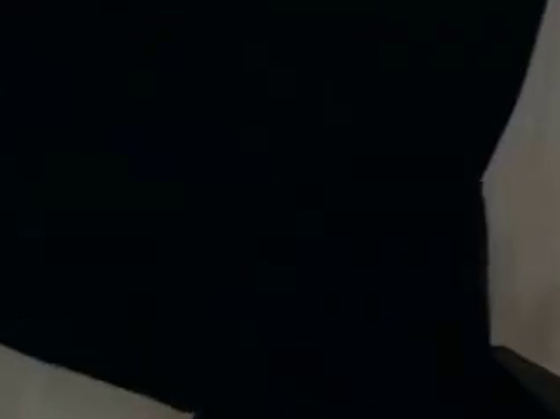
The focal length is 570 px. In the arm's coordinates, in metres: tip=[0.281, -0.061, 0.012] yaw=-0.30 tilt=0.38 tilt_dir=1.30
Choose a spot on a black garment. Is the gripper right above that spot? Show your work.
Black garment: at (140, 152)
Spot straight below the gripper: (404, 366)
Gap right in the image ≈ -0.057 m
Gap up in the image ≈ 0.046 m
Image right, in the arm's axes = (cos(yaw), sin(yaw)) = (cos(-0.30), sin(-0.30)) = (0.955, -0.296)
Image up, in the arm's axes = (-sin(yaw), cos(yaw)) = (0.296, 0.955)
Move = gap right * image right + gap up * image up = -0.057 * (0.955, -0.296) + 0.046 * (0.296, 0.955) = (-0.041, 0.061) m
New position = tip + move = (0.281, -0.061) + (-0.041, 0.061) = (0.240, 0.000) m
Length of the move = sqrt((-0.041)^2 + 0.061^2) = 0.073 m
Lined up (within 0.02 m)? 0.073 >= 0.02, so no
